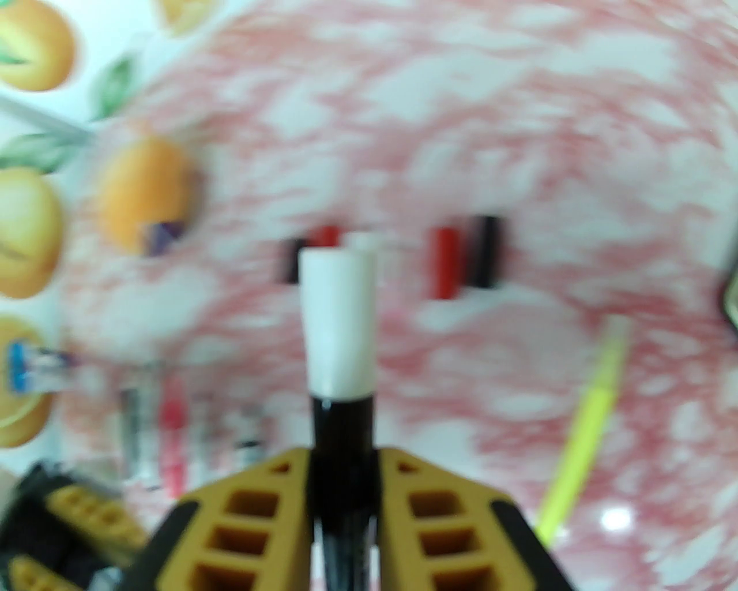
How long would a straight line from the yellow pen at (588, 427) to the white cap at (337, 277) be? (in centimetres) About 14.8cm.
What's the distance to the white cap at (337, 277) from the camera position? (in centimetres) About 7.9cm.
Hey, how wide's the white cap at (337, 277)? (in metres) About 0.016m.
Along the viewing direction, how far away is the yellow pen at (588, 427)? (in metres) About 0.141m.
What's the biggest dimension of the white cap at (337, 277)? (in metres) About 0.032m.
